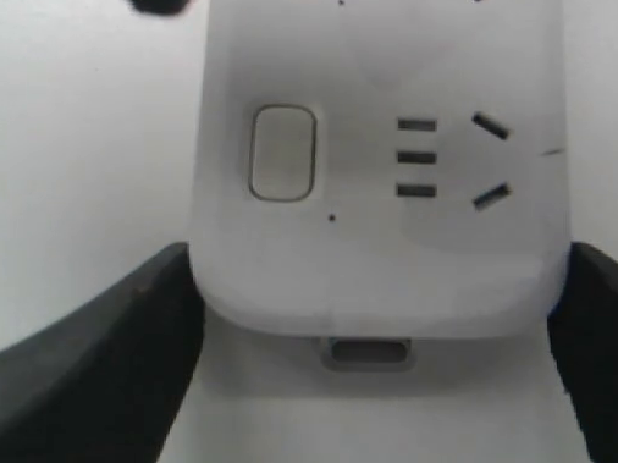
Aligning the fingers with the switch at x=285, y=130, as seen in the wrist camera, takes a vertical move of 3.7 cm up.
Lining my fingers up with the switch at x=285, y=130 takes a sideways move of 1.8 cm left.
